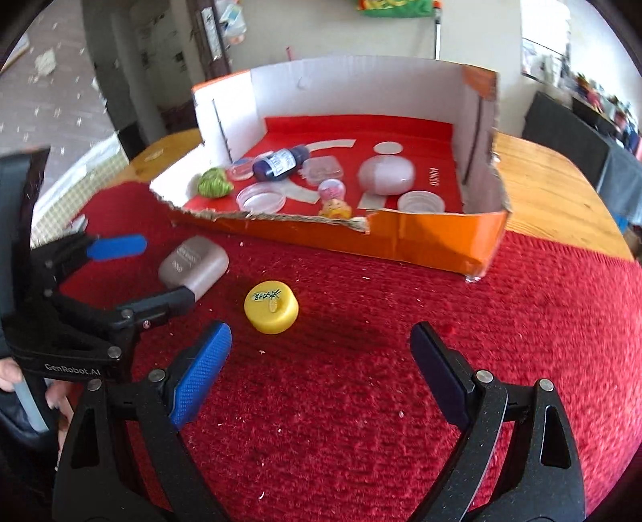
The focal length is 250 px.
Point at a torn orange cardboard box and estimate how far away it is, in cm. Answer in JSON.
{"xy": [337, 106], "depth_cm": 25.9}
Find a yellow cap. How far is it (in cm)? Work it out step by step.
Pixel: (271, 307)
Endpoints: (250, 321), (293, 293)
Size in the image = √((293 - 250)² + (321 - 293)²) = 51 px
Actual size ≈ 3.0 cm
Distance from the camera = focal length × actual size / size in the image = 250 × 3.0 / 51 = 14.7 cm
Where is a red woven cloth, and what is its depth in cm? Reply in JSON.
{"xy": [319, 421], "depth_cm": 10.7}
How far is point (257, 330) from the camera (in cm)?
14.1
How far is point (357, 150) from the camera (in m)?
0.26
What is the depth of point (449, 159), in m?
0.23
